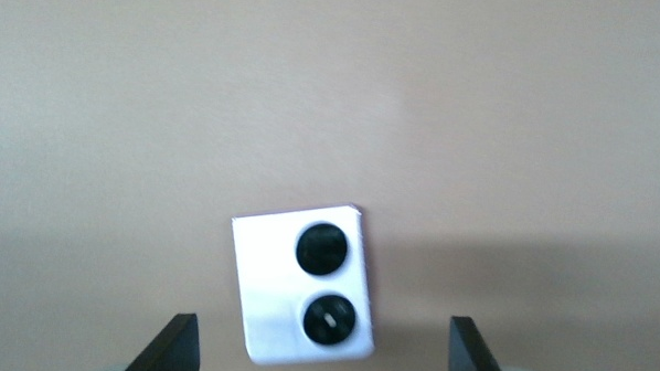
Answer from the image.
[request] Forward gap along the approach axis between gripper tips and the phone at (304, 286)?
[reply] Approximately 7.7cm.
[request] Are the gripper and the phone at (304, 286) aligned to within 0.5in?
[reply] No.
